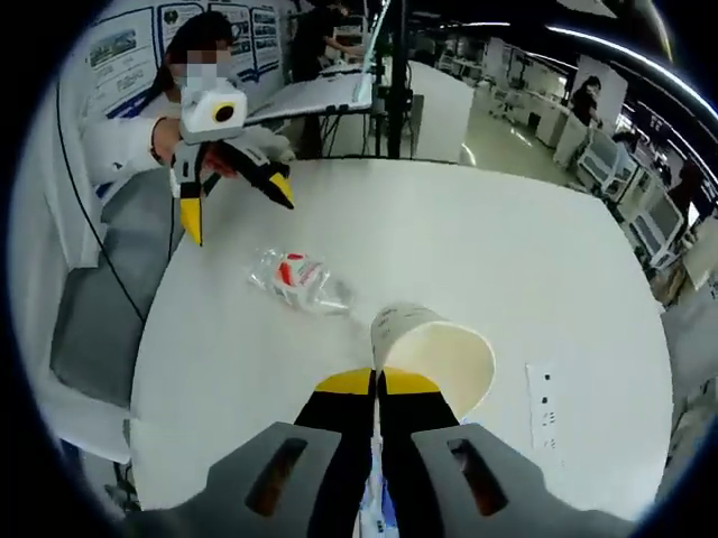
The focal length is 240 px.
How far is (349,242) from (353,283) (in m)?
0.07

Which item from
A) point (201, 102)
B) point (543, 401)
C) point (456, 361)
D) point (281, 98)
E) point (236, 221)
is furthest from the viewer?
point (281, 98)

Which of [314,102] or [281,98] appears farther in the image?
[281,98]

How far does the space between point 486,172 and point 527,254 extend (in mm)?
259

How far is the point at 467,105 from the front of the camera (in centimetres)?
143.6

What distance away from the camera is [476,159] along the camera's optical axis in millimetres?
2068

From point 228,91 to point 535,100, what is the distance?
477.8cm

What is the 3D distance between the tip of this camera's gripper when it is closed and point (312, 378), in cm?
15.1

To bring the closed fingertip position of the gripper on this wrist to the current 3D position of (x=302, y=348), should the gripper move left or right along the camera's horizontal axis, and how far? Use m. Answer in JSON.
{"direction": "left", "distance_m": 0.093}

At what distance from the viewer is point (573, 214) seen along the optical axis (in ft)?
1.45

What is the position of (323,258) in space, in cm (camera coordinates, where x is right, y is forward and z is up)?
(-6.9, 33.2, 0.3)

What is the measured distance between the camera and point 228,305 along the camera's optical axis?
278 millimetres

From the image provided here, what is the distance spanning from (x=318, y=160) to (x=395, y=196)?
0.21 meters

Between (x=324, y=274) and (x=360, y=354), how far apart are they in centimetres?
10.0

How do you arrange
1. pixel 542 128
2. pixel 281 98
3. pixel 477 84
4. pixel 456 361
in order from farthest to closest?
pixel 477 84
pixel 542 128
pixel 281 98
pixel 456 361

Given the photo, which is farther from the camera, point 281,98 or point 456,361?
point 281,98

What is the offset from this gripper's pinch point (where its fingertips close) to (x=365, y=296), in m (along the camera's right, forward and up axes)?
(-0.020, 0.171, 0.010)

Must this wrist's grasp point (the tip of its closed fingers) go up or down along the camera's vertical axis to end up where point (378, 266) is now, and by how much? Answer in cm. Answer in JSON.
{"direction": "up", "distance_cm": 4.8}

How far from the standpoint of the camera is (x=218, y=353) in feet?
0.78

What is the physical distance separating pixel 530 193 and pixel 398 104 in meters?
0.39

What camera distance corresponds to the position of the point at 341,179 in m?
0.45

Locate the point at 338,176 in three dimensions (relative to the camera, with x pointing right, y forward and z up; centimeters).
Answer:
(-6.9, 45.6, 17.1)

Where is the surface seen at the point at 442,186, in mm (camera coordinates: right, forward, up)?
(143, 450, 150)

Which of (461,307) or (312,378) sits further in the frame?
(461,307)

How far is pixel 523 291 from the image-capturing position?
12.08 inches

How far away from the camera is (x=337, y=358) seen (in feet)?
0.82

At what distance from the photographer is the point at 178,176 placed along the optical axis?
16.8 centimetres
